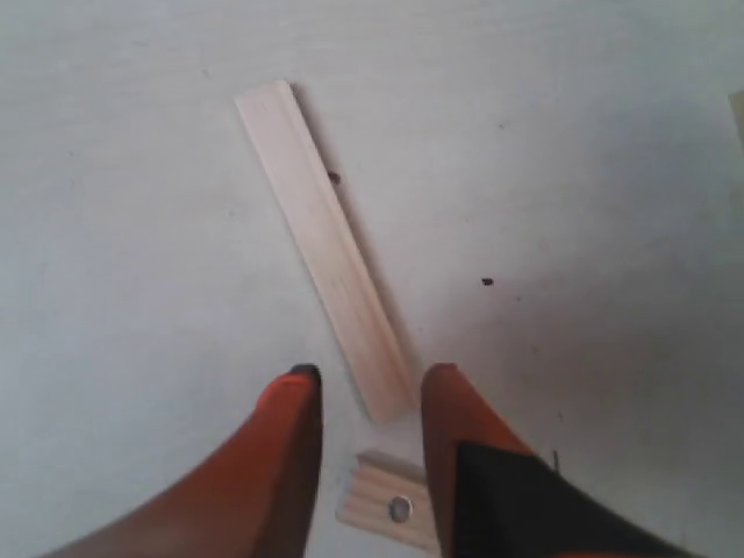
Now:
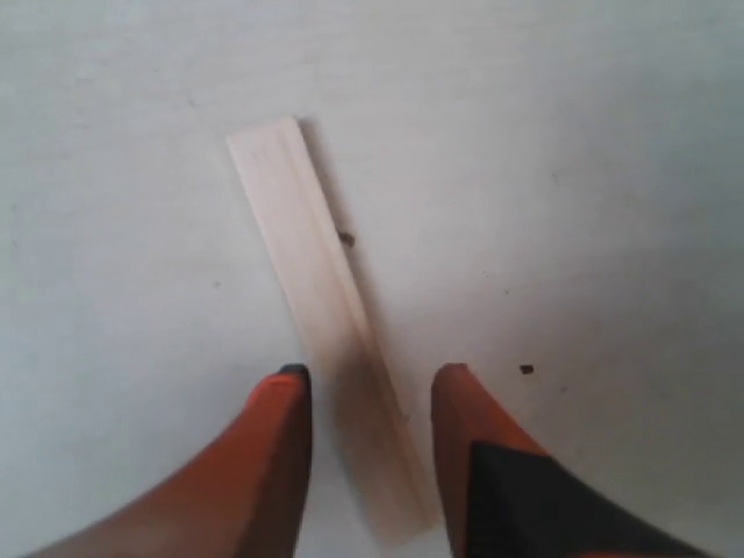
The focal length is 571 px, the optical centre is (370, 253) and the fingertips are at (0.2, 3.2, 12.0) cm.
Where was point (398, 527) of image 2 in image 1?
[386, 406]
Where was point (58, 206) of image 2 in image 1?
[103, 154]
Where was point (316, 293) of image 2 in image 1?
[312, 221]
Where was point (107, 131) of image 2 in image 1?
[139, 95]
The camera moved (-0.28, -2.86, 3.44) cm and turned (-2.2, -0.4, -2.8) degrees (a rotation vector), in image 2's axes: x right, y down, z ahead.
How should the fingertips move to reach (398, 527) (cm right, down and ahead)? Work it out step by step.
Match in image 1: (386, 406)
Lens distortion: small
With the camera's turn undone = (386, 406) rotated by (2.2, 0.4, 2.8) degrees = (383, 383)
Shift in y = 383 - 527 = -144 px
Pixels from centre = 383 - 253 = 130 px
Depth = (focal length × move down - pixels from centre × move ahead) / shift = (571 × (-2.86) - 130 × 3.44) / (-144) = (-1633.06 - 447.2) / (-144) = -2080.26 / (-144) = 14.4 cm
Right of the camera = (x - centre x) × depth / focal length = (398 - 370) × 14.4 / 571 = 0.7 cm
Down from the camera = (y - centre y) × depth / focal length = (527 - 253) × 14.4 / 571 = 6.9 cm
From the fingertips = (right, down, depth) - fingertips = (0.7, 6.9, 14.4) - (0.2, 3.2, 12.0) = (0.5, 3.7, 2.4) cm
Between the fingers? no
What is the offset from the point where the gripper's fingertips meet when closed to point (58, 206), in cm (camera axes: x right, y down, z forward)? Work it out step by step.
Match in image 1: (103, 154)
Lens distortion: small
With the camera's turn undone = (103, 154) rotated by (2.2, 0.4, 2.8) degrees = (111, 119)
Shift in y = 119 - 206 = -87 px
Pixels from centre = 119 - 253 = -134 px
Depth = (focal length × move down - pixels from centre × move ahead) / shift = (571 × (-2.86) - (-134) × 3.44) / (-87) = (-1633.06 - (-460.96)) / (-87) = -1172.1 / (-87) = 13.5 cm
Right of the camera = (x - centre x) × depth / focal length = (58 - 370) × 13.5 / 571 = -7.4 cm
Down from the camera = (y - centre y) × depth / focal length = (206 - 253) × 13.5 / 571 = -1.1 cm
From the fingertips = (right, down, depth) - fingertips = (-7.4, -1.1, 13.5) - (0.2, 3.2, 12.0) = (-7.6, -4.3, 1.5) cm
Between the fingers? no
